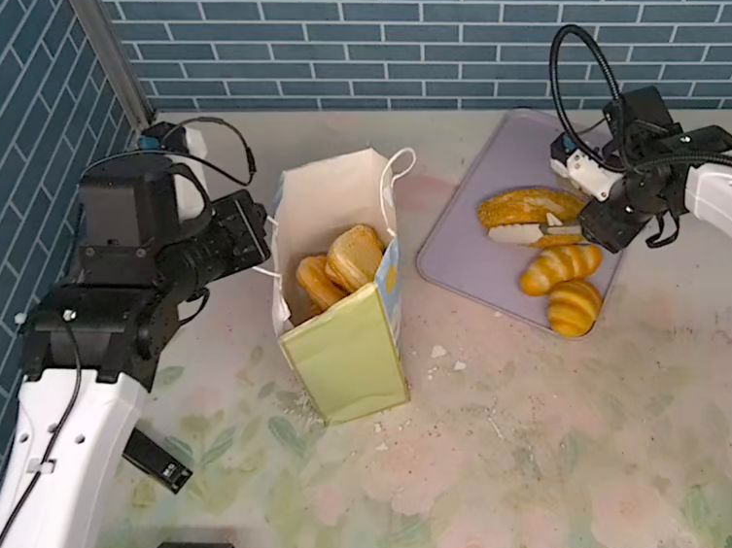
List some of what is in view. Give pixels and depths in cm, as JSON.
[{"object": "triangular toast bread", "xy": [352, 261], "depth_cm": 82.3}, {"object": "twisted ring bread", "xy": [316, 288], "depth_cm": 83.4}, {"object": "paper bag with floral sides", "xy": [334, 238], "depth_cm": 85.1}, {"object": "striped round roll", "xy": [574, 305], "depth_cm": 95.1}]
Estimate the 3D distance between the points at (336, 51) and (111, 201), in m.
0.725
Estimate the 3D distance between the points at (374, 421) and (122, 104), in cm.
73.4
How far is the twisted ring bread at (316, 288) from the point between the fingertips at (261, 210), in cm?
14.0
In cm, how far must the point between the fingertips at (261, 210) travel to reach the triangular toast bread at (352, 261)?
13.4
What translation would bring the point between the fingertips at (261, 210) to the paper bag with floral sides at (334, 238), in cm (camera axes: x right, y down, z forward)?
5.6, 3.9, 11.3
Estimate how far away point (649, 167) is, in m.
0.699
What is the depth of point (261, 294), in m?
0.707
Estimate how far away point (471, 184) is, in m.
1.146
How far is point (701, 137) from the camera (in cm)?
69.1
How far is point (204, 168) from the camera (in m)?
0.557
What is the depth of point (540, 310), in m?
0.992
